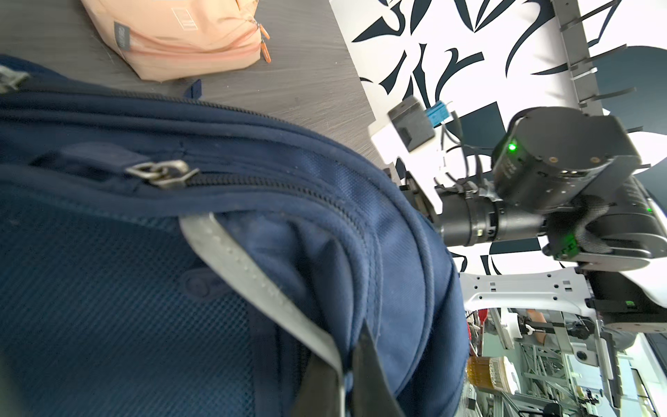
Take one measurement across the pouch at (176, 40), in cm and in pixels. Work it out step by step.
True size ≈ 20.2 cm
Edges: (103, 40), (262, 40)
Size in the image = 262 − 103 = 159 px
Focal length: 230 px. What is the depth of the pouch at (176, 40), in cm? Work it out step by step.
Depth = focal length × true size / size in the image = 230 × 20.2 / 159 = 29.2 cm
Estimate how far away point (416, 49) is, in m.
0.652
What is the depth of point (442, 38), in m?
0.611
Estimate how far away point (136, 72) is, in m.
0.264
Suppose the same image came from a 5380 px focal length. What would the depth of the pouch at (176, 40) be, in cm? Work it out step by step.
Depth = focal length × true size / size in the image = 5380 × 20.2 / 159 = 683.5 cm
